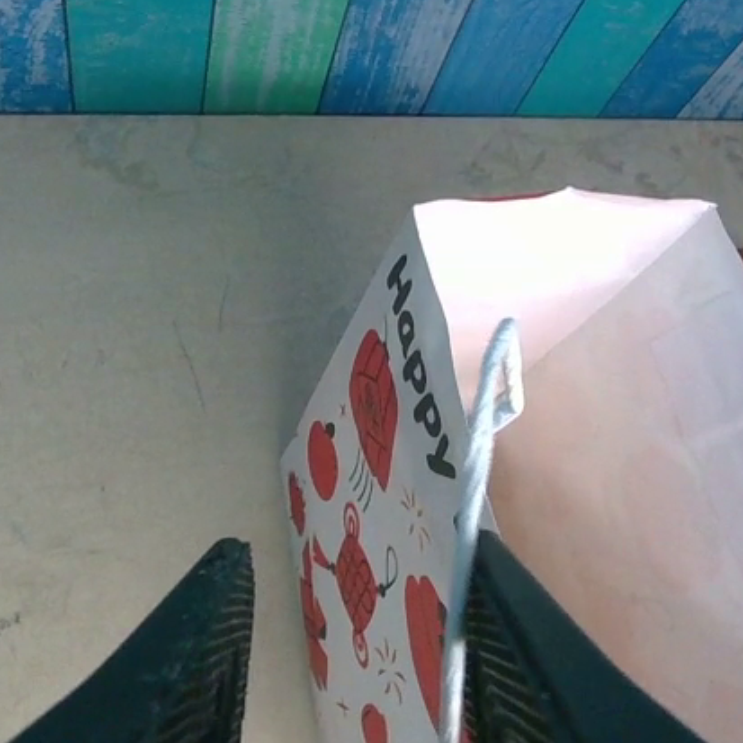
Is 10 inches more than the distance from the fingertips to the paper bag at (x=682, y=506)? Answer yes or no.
Yes

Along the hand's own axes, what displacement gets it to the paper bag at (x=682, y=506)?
Right by 4.7 inches, down by 4.0 inches, forward by 5.0 inches

